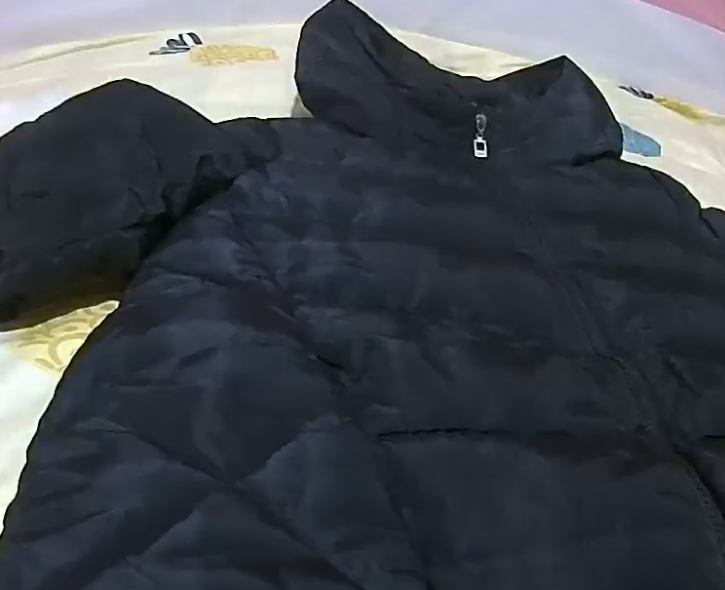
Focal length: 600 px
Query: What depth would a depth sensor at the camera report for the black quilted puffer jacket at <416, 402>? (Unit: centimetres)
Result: 21.3
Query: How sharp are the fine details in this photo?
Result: The image looks soft and slightly smeared, so fine details are not very crisp.
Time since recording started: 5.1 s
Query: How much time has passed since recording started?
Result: 5.1 seconds have passed since recording started.
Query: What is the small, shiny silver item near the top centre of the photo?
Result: A zipper pull
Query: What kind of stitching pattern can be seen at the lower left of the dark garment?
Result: The stitching there forms diagonal lines that cross in a diamond-like quilted pattern.
